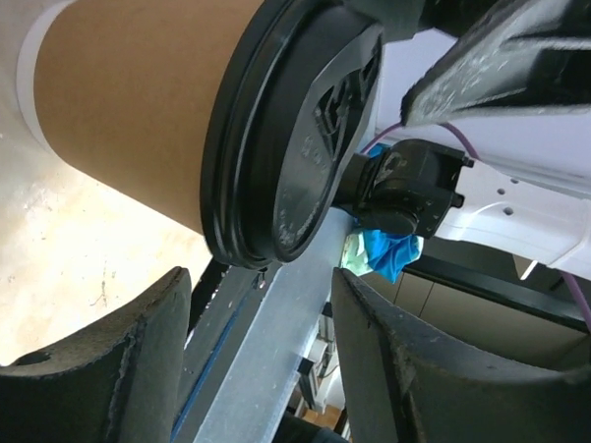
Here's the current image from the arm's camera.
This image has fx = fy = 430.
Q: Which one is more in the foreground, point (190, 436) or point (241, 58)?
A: point (241, 58)
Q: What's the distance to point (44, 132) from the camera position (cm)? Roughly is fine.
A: 13
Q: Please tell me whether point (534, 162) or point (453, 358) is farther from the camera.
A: point (534, 162)
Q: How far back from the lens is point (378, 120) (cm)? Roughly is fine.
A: 77
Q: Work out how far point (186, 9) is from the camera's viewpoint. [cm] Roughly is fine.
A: 11
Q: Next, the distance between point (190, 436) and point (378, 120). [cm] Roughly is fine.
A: 59
